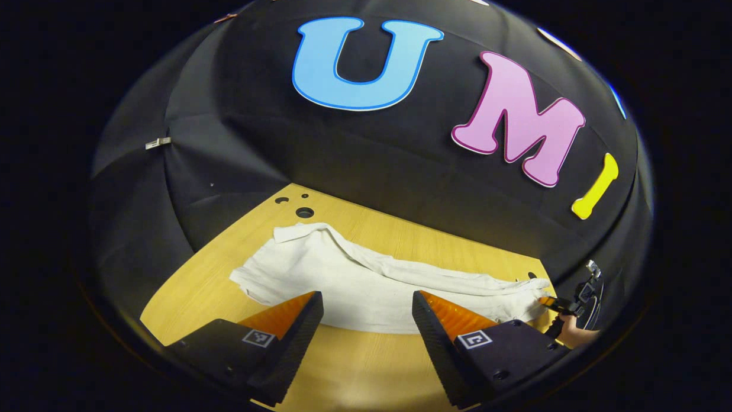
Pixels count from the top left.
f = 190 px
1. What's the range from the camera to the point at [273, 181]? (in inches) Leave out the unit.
24.6
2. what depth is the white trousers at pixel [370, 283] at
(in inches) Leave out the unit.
14.4
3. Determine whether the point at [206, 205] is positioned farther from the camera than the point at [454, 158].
yes
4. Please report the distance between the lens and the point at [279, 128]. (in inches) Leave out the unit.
18.0
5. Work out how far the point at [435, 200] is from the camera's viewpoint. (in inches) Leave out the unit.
20.1
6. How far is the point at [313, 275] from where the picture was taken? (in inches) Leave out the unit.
14.0
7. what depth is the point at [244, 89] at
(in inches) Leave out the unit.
14.4
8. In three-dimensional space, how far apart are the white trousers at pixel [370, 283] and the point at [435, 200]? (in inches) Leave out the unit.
12.3
